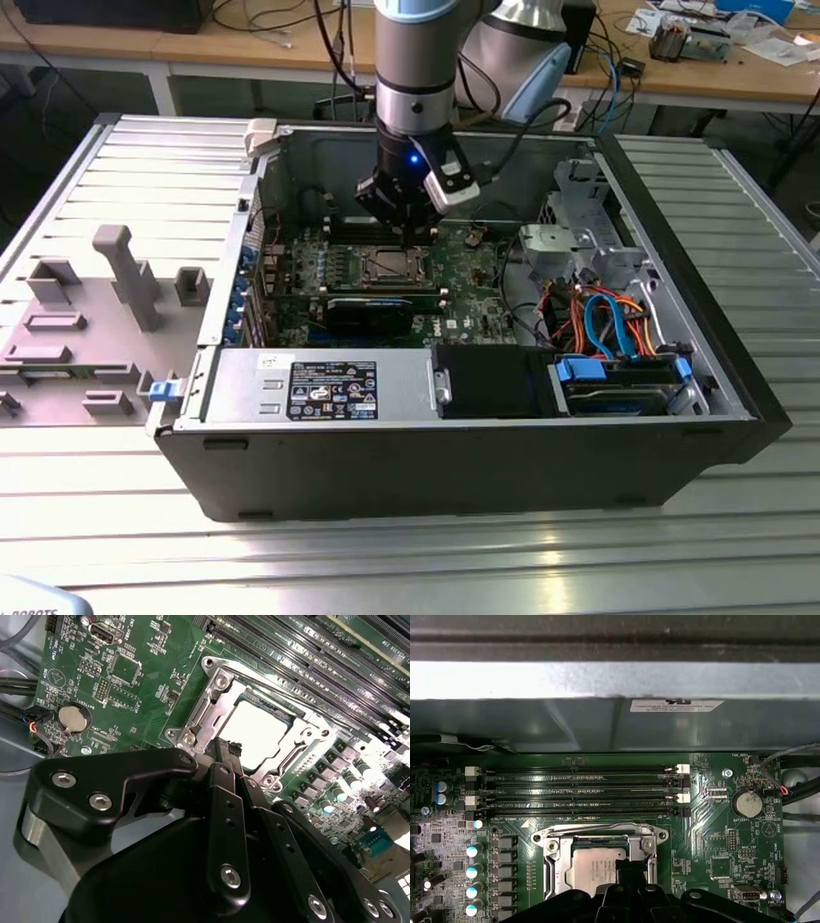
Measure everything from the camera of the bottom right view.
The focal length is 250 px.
pixel (445, 670) or pixel (628, 824) farther away	Pixel (628, 824).
depth of the case wall seen at (601, 680)	4.5 cm.
pixel (787, 710) or pixel (431, 756) nearer camera	Pixel (787, 710).
depth to pixel (732, 880)	19.4 cm.
pixel (725, 785) depth	19.7 cm.
pixel (431, 756) → the case wall seen at (601, 680) length	19.2 cm.
pixel (725, 785) → pixel (787, 710) length	11.2 cm.
depth reading for pixel (569, 733)	13.3 cm.
